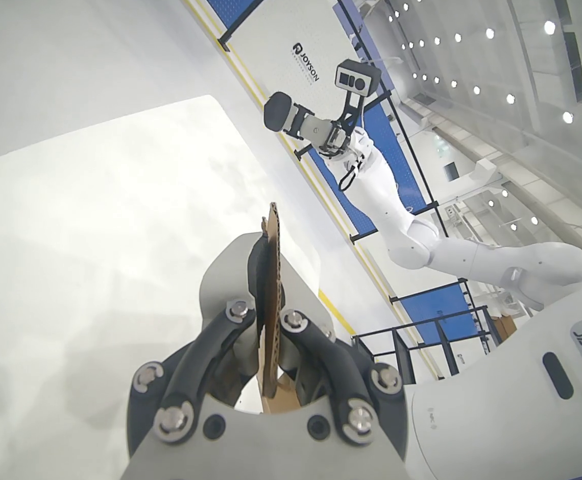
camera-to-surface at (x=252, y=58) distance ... 2.67 m
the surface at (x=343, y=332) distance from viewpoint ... 2.22 m
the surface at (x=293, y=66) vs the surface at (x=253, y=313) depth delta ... 2.54 m
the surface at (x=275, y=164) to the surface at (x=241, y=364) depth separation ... 2.37 m
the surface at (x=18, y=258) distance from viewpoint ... 0.19 m
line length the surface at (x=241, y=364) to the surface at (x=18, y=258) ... 0.25 m
